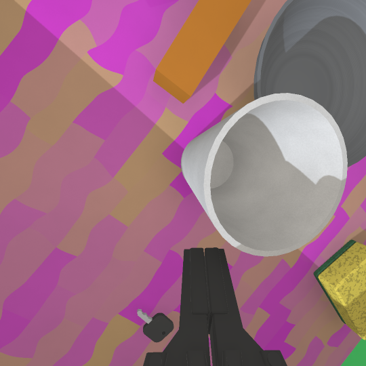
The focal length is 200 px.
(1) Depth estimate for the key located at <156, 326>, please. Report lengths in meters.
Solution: 0.214 meters, roughly.
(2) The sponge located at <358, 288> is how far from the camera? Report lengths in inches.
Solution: Close to 9.2 inches.
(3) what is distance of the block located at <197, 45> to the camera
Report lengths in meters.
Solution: 0.153 meters.
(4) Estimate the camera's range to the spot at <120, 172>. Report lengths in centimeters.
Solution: About 18.3 centimeters from the camera.
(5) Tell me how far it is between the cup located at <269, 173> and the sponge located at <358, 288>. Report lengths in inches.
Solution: Around 8.1 inches.
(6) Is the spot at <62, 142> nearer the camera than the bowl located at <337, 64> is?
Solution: yes
